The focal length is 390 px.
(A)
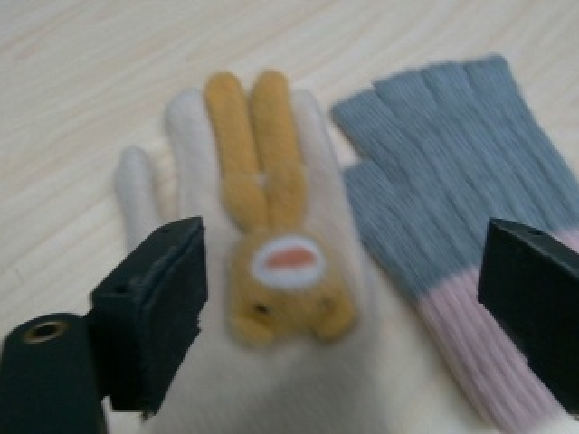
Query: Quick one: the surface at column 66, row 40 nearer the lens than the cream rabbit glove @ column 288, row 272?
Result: no
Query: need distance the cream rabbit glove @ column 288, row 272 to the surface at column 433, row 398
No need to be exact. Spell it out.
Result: seven centimetres
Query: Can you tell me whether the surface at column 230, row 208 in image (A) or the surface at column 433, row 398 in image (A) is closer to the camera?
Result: the surface at column 433, row 398 in image (A)
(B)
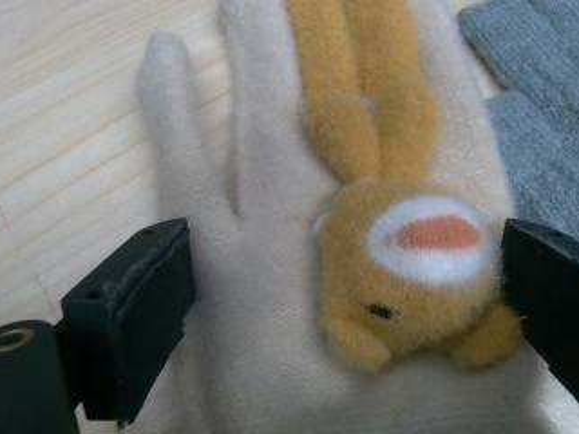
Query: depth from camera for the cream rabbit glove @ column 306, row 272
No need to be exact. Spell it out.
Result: eight centimetres
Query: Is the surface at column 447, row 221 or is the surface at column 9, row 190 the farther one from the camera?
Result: the surface at column 9, row 190
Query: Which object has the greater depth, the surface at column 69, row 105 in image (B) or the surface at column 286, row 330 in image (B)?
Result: the surface at column 69, row 105 in image (B)
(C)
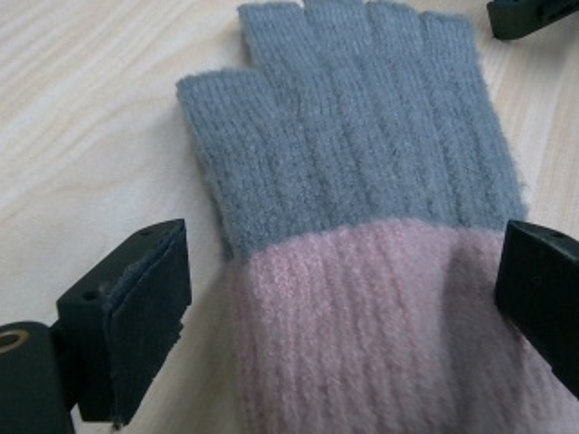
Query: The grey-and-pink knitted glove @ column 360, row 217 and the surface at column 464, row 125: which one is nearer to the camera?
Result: the grey-and-pink knitted glove @ column 360, row 217
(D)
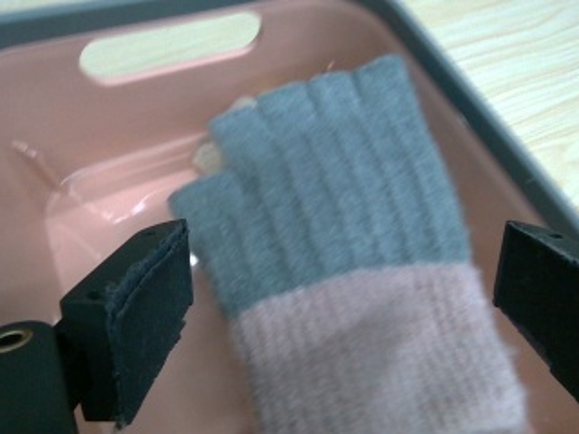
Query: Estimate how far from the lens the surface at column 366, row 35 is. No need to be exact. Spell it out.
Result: twenty centimetres
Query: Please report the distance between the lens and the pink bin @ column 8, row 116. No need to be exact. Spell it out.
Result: seventeen centimetres
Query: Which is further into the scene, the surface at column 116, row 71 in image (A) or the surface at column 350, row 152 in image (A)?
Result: the surface at column 116, row 71 in image (A)
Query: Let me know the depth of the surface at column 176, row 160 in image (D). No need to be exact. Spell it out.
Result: twenty-three centimetres
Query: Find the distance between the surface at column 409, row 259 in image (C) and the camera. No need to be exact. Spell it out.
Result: ten centimetres
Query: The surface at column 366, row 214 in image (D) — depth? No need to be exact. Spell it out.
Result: eighteen centimetres
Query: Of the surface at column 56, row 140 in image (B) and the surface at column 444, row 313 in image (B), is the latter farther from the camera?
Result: no
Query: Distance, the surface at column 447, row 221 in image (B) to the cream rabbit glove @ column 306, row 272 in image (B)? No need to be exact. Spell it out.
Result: three centimetres
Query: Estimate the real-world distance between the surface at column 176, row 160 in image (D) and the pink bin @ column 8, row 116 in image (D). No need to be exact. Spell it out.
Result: eight centimetres
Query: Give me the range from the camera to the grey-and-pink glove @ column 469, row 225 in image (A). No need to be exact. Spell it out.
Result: fifteen centimetres
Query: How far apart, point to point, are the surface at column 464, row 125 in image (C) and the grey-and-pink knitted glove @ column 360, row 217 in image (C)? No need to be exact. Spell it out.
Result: six centimetres
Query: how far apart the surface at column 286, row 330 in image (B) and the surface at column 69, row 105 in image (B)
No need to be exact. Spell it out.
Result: eleven centimetres
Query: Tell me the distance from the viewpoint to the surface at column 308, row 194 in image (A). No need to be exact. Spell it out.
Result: seventeen centimetres
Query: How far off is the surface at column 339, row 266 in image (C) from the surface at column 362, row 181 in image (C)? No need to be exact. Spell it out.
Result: three centimetres
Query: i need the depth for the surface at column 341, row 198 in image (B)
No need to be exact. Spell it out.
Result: eight centimetres
